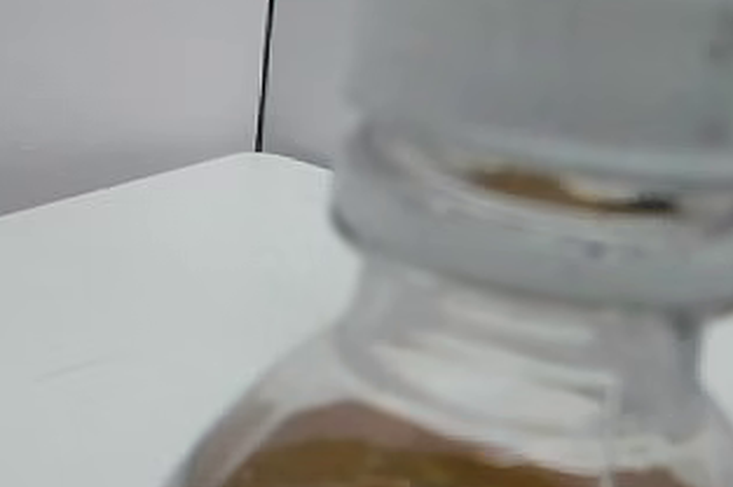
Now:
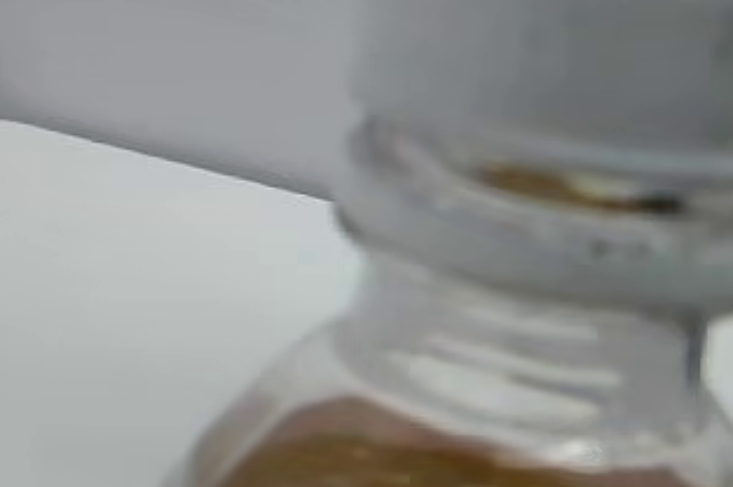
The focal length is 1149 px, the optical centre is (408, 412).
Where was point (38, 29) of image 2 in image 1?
[319, 70]
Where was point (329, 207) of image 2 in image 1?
hidden
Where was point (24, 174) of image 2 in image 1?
[298, 206]
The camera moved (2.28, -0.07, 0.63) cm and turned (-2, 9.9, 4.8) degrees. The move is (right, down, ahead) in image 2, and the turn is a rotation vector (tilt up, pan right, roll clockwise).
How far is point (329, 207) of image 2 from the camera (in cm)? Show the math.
In image 1: hidden, so can't triangulate
Estimated depth ~ 67.4 cm
